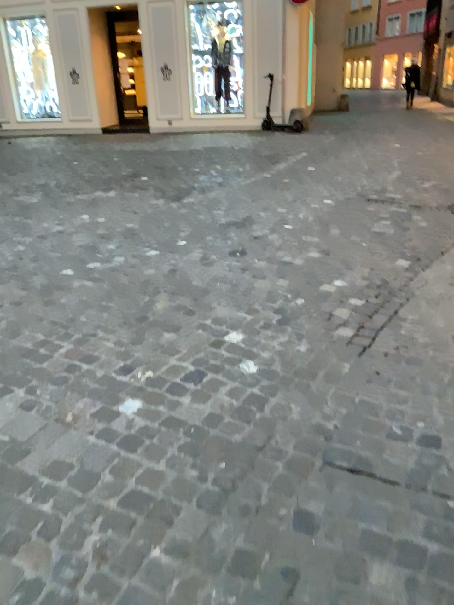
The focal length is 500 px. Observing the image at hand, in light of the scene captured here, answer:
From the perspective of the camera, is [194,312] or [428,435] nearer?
[428,435]

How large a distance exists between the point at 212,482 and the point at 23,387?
40.7 inches

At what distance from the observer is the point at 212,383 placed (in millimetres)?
2234

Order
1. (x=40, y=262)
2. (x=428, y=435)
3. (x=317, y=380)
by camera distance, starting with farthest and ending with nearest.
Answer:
(x=40, y=262)
(x=317, y=380)
(x=428, y=435)

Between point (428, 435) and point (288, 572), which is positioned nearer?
point (288, 572)

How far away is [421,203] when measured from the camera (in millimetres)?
4984

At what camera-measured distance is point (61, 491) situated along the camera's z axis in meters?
1.67

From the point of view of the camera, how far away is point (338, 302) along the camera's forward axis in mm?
2979

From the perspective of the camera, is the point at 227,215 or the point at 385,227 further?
the point at 227,215

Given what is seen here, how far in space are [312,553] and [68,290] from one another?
7.76 feet

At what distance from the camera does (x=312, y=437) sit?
6.21 ft

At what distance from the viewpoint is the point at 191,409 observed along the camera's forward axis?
2.06 m

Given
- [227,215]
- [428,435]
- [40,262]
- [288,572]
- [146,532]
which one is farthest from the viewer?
[227,215]

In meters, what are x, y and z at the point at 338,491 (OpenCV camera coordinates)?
(0.36, 0.64, 1.63)

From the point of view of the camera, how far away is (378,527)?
1.49m

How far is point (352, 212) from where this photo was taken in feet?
15.6

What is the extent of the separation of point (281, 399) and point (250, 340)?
518 millimetres

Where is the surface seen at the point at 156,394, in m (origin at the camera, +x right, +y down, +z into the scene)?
(-0.30, 0.42, 2.15)

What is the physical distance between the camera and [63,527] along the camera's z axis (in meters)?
1.54

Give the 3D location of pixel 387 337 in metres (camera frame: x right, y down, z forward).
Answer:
(0.83, 0.22, 2.57)

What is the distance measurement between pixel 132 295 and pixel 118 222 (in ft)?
6.05

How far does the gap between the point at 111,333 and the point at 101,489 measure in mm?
1104

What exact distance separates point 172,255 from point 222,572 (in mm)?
2675
